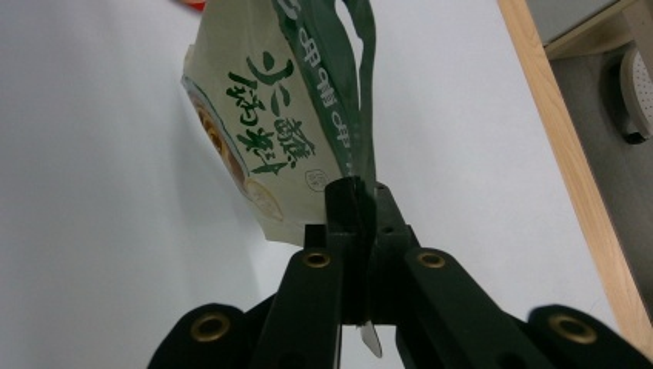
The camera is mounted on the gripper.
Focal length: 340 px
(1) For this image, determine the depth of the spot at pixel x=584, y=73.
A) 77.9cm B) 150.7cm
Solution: B
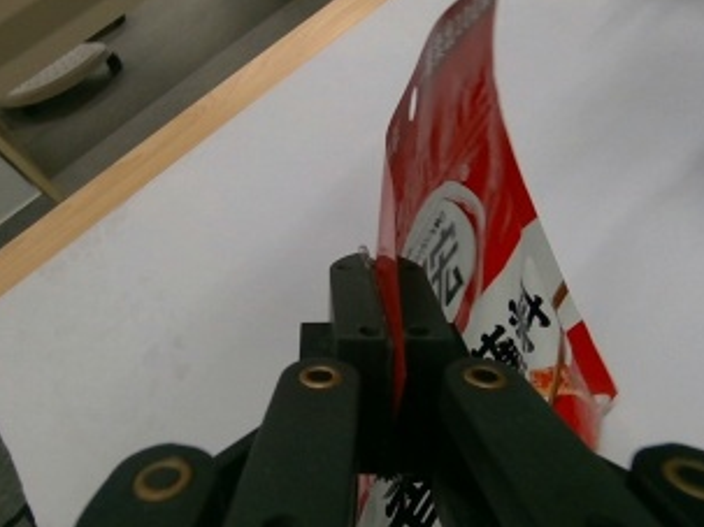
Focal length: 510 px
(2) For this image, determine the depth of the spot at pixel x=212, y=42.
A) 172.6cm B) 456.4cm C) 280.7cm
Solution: A
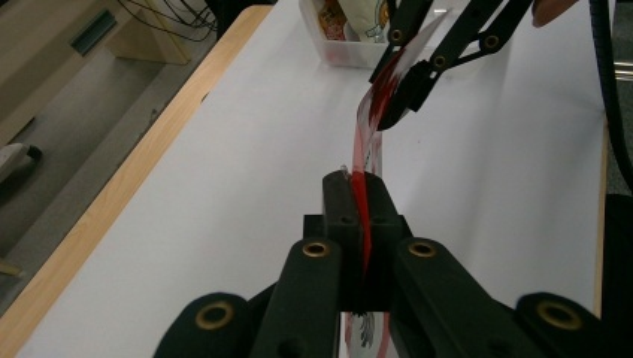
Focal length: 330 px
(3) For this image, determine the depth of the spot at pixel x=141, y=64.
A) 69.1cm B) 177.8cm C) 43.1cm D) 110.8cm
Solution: B
